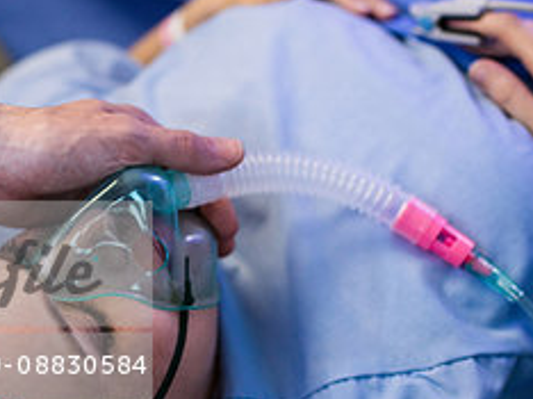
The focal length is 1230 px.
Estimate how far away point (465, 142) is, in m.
0.662
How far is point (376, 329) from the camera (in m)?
0.651
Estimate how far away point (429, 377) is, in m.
0.639
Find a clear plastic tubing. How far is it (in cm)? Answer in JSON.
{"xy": [338, 192], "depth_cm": 66.2}
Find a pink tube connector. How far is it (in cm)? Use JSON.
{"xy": [431, 233], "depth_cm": 63.8}
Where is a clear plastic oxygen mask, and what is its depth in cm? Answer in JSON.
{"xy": [133, 245], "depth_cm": 59.9}
